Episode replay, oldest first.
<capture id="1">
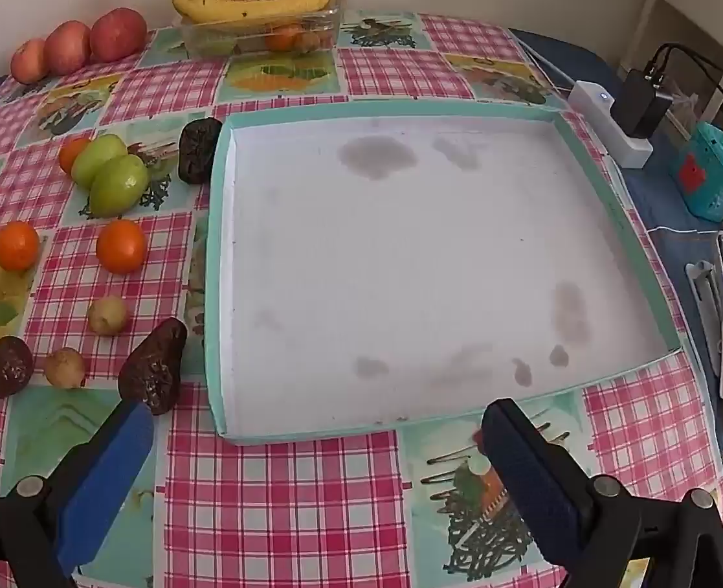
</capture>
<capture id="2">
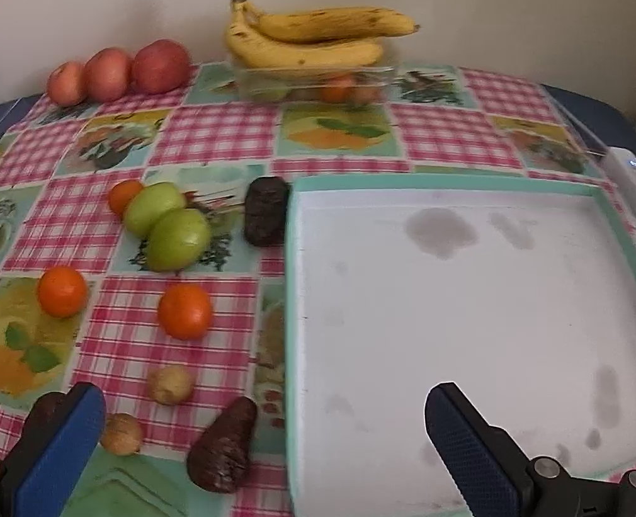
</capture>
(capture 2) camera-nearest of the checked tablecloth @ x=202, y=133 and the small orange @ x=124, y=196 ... The small orange.
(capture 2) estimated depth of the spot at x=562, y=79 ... 48 centimeters.
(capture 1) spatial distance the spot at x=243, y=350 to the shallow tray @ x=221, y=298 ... 3 centimeters.
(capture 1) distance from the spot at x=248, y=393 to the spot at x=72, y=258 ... 17 centimeters.
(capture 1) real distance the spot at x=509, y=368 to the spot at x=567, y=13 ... 59 centimeters.
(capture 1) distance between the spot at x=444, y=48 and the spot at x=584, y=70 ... 23 centimeters.
